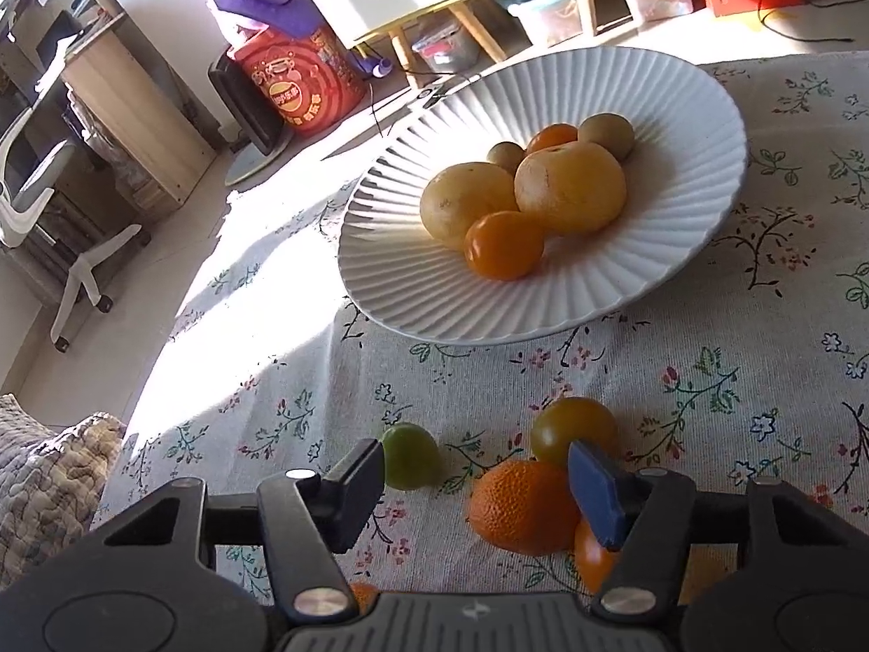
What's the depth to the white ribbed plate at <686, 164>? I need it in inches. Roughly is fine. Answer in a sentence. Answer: From where the picture was taken, the white ribbed plate at <686, 164> is about 8 inches away.
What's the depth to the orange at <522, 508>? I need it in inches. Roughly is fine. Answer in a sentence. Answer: From where the picture was taken, the orange at <522, 508> is about 6 inches away.
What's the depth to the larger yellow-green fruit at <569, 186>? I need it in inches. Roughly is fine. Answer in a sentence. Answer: From where the picture was taken, the larger yellow-green fruit at <569, 186> is about 8 inches away.
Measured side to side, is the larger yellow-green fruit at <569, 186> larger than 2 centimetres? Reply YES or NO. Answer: YES
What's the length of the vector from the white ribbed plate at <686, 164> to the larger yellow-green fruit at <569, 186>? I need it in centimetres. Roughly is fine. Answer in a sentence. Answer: The white ribbed plate at <686, 164> and the larger yellow-green fruit at <569, 186> are 6 centimetres apart.
